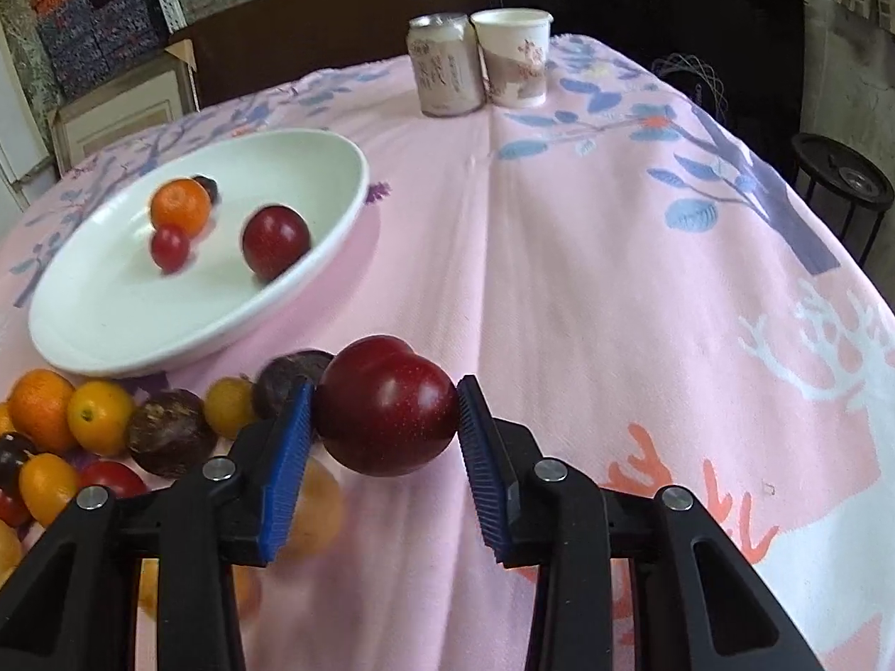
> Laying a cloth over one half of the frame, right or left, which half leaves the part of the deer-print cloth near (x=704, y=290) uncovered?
left
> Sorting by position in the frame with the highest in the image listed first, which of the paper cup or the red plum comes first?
the paper cup
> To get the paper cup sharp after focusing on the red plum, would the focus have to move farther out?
yes
